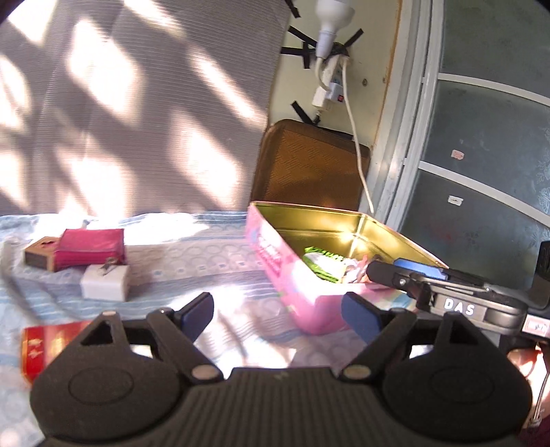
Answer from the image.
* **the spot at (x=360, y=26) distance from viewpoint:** 0.509 meters
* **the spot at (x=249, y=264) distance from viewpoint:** 0.410 meters
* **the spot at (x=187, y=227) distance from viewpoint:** 0.485 meters
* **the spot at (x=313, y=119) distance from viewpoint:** 0.569 meters
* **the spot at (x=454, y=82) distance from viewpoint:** 0.479 meters
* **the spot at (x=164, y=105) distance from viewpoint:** 0.391 meters
